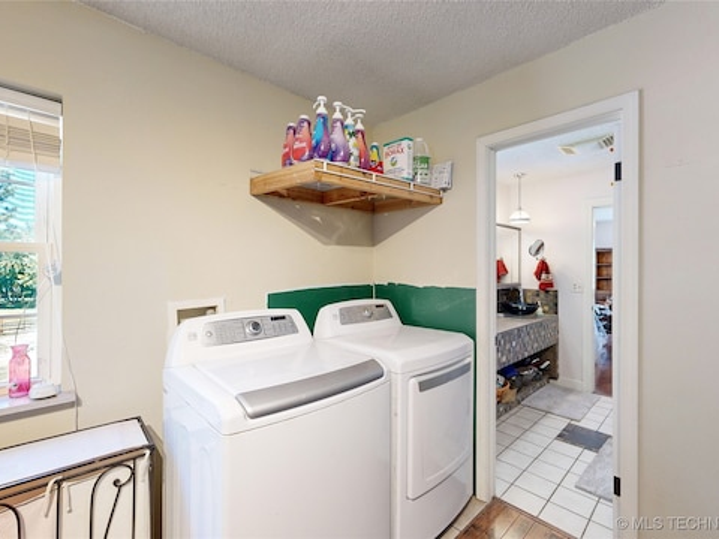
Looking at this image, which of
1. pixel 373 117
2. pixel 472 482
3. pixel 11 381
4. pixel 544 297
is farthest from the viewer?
pixel 544 297

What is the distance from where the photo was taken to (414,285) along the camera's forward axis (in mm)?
2224

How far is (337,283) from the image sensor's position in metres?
2.24

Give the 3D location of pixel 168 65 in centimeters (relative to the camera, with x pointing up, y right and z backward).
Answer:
(90, -84, -156)

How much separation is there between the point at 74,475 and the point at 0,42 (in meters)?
1.44

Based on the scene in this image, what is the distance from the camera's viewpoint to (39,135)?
4.26 feet

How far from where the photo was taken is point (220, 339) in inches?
58.1

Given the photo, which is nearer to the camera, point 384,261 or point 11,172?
point 11,172

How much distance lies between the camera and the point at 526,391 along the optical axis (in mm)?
3449

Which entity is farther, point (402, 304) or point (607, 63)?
point (402, 304)

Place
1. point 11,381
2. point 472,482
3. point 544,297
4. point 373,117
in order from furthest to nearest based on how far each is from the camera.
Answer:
1. point 544,297
2. point 373,117
3. point 472,482
4. point 11,381

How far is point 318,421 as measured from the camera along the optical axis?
1124mm

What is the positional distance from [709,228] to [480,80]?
1227 millimetres

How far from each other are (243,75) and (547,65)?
1.49 metres

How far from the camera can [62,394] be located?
4.30 ft

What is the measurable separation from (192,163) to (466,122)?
1.45 meters

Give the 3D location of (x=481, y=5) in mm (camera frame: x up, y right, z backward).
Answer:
(1003, 465, -1320)

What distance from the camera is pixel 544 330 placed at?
355 cm

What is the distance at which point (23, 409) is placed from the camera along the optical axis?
47.8 inches

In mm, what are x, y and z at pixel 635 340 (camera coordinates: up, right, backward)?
(-288, 1115, -1388)

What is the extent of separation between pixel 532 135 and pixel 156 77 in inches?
68.6

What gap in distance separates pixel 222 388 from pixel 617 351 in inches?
61.4
